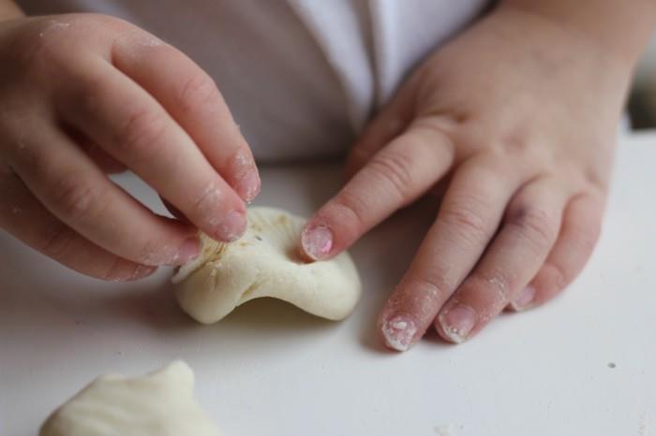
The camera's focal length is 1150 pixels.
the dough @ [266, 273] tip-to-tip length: 2 inches.
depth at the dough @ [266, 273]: 12 inches.
